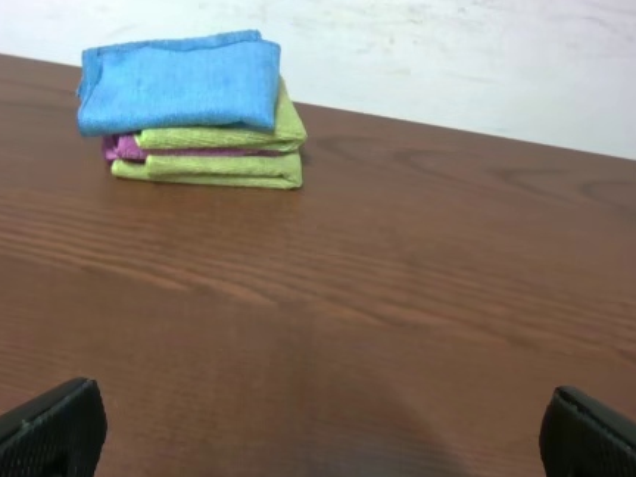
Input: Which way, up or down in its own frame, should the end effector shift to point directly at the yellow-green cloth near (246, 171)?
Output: down
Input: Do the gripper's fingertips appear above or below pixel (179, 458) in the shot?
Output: above
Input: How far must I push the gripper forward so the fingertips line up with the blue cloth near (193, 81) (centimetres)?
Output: roughly 35.4cm
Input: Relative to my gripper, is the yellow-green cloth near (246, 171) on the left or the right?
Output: left
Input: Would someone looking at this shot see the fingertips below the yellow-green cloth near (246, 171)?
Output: yes
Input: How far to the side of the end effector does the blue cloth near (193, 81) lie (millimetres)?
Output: 108mm left
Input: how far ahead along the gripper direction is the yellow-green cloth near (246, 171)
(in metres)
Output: roughly 0.341m
